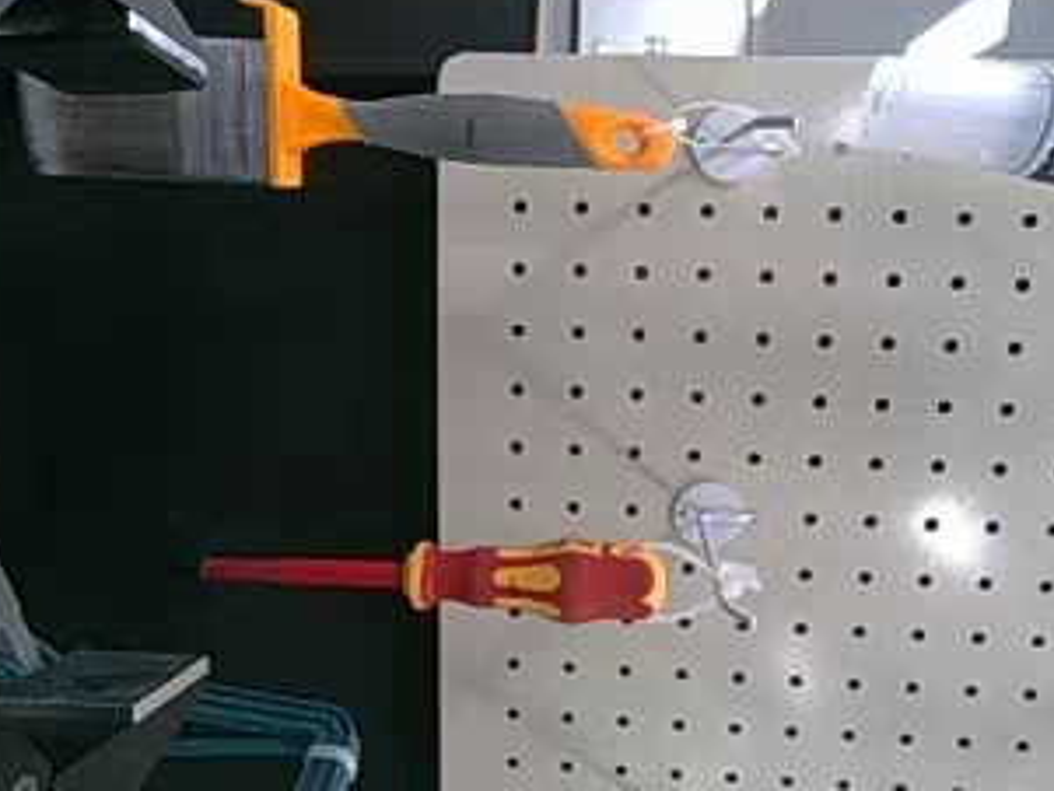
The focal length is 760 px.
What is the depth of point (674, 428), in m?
0.37
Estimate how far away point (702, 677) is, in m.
0.39
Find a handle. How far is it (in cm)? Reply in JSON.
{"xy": [572, 579], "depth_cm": 28.2}
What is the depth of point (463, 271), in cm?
36.2
